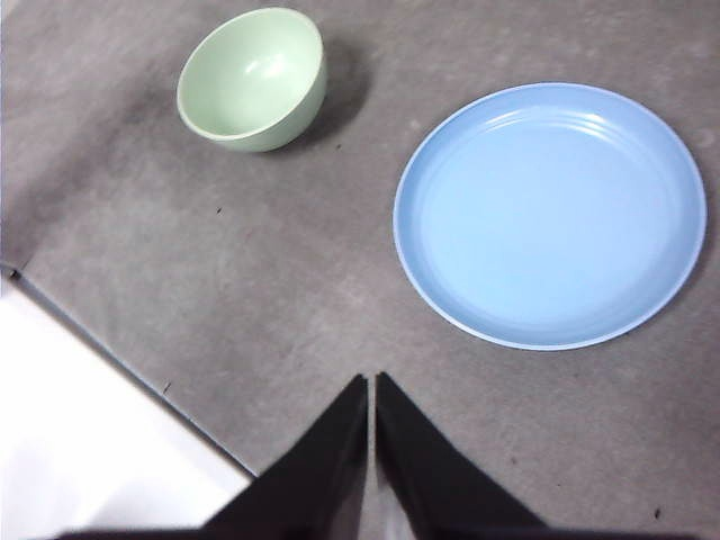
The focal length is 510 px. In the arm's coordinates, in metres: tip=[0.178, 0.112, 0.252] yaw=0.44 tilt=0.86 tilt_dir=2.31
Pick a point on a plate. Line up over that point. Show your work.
Plate: at (550, 215)
Spot straight below the gripper: (485, 465)
Offset right in the image ≈ 0.062 m
Offset up in the image ≈ 0.167 m
Image right, in the arm's axes = (cos(yaw), sin(yaw)) = (cos(0.44), sin(0.44)) = (0.905, 0.426)
Image up, in the arm's axes = (-sin(yaw), cos(yaw)) = (-0.426, 0.905)
Move = offset right × image right + offset up × image up = 0.062 × (0.905, 0.426) + 0.167 × (-0.426, 0.905) = (-0.015, 0.178) m
Target = tip + move = (0.178, 0.112) + (-0.015, 0.178) = (0.163, 0.290) m
Length of the move = √((-0.015)² + 0.178²) = 0.179 m
Lined up to begin with (within 0.02 m)? 0.179 ≥ 0.02, so no
